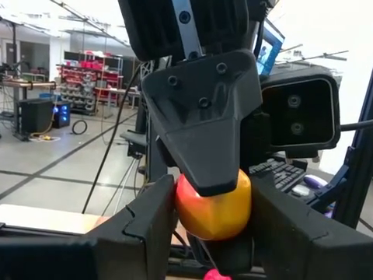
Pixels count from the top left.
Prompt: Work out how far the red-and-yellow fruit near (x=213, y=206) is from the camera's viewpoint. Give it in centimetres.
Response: 8.6 centimetres.

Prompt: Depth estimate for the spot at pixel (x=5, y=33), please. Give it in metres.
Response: 4.693 metres.

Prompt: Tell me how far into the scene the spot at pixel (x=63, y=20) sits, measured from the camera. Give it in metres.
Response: 4.931 metres.

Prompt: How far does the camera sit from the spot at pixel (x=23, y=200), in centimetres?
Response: 233.6 centimetres.

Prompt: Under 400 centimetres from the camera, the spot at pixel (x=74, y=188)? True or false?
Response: True.

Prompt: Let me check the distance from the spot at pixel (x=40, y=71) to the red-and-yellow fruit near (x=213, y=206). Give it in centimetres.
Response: 584.2 centimetres.

